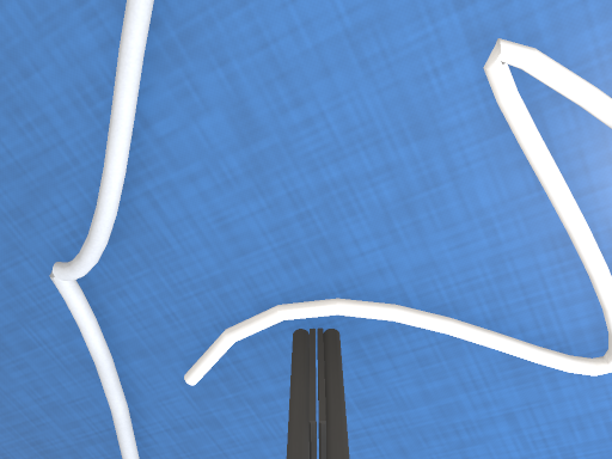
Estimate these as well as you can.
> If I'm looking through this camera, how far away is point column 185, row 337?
Approximately 0.177m.
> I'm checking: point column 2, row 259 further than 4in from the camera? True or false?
True
